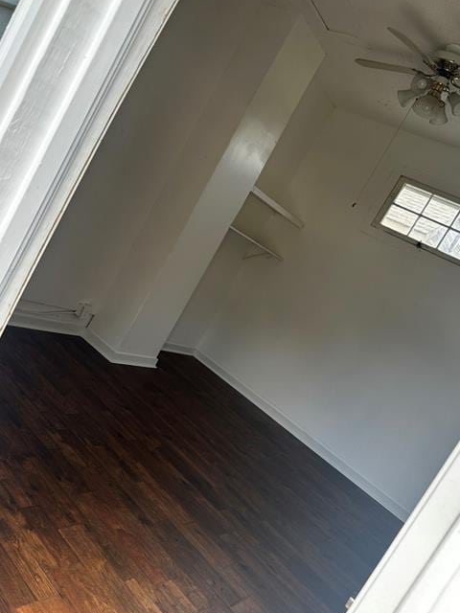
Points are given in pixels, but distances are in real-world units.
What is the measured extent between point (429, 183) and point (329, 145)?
3.47 ft

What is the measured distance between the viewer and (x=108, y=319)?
4.11 meters

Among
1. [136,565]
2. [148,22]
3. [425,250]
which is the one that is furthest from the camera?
[425,250]

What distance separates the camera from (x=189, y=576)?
7.21 ft

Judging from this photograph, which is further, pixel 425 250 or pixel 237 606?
pixel 425 250

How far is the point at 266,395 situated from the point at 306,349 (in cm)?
57

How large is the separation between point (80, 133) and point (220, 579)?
206 centimetres

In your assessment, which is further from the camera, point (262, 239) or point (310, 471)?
point (262, 239)

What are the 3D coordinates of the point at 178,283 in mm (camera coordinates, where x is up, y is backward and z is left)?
(175, -4100, 401)

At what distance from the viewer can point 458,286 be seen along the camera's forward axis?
13.7 feet

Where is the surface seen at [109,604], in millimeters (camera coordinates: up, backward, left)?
(-1065, -1854, 429)

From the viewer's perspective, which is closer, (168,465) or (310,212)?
(168,465)

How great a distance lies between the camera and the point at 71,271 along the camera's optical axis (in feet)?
12.7

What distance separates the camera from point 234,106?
378 centimetres

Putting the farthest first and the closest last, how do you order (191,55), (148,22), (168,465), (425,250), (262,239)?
(262,239)
(425,250)
(191,55)
(168,465)
(148,22)

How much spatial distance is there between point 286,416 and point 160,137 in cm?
261

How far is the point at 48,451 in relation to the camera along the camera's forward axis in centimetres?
254

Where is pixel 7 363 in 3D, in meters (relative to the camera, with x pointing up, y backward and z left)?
(-0.35, -3.16, 1.35)

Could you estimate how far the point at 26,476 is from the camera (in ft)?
7.53

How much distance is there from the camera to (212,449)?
139 inches

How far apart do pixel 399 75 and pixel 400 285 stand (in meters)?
1.67

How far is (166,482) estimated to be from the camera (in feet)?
9.30

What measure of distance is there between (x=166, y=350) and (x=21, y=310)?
1.60 metres
